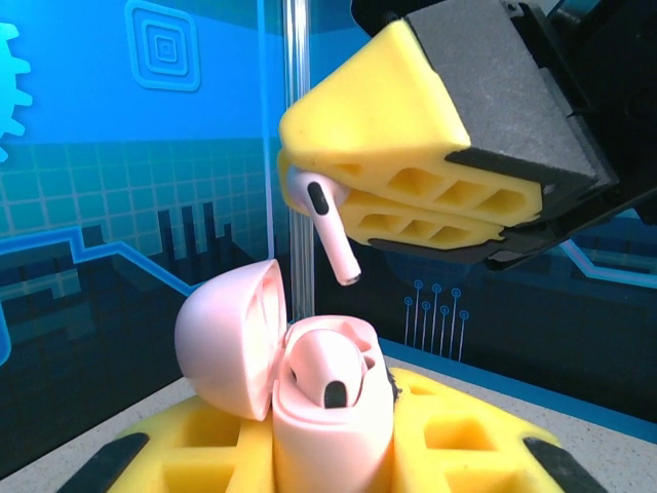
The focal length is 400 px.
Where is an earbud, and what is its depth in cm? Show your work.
Position in the image: (326, 364)
Opposite edges: (289, 357), (362, 379)
Size in pixels = sqrt((362 - 289)^2 + (379 - 357)^2) = 76 px
Real size: about 1.3 cm
Distance from the camera = focal length * real size / size in pixels = 400 * 1.3 / 76 = 6.8 cm
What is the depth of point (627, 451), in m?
0.524
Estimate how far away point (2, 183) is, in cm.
45.8
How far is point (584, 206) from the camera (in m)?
0.108
